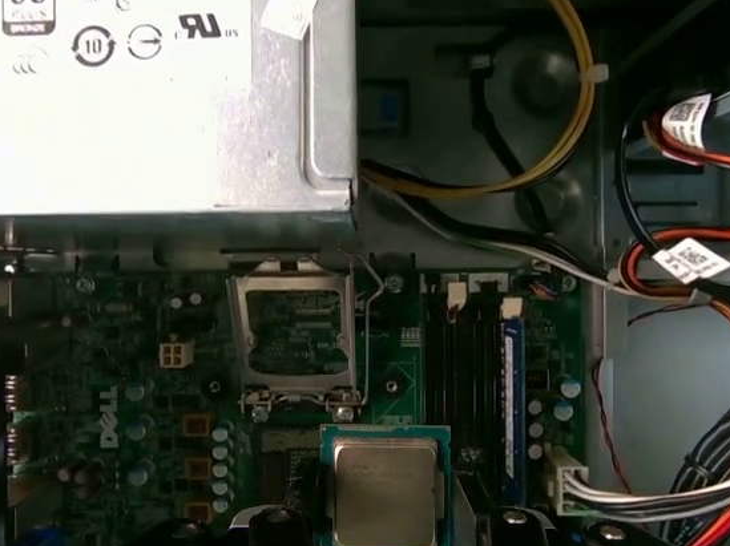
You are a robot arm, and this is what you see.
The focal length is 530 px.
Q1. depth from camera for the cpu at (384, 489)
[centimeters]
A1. Roughly 14.8 cm.

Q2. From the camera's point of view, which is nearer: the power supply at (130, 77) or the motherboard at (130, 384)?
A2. The power supply.

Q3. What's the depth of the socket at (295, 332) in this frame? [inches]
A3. Roughly 8.8 in.

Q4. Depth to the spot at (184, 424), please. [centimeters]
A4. Roughly 21.8 cm.

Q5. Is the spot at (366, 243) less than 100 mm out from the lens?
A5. No.

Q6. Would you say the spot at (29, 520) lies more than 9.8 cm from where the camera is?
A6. Yes.

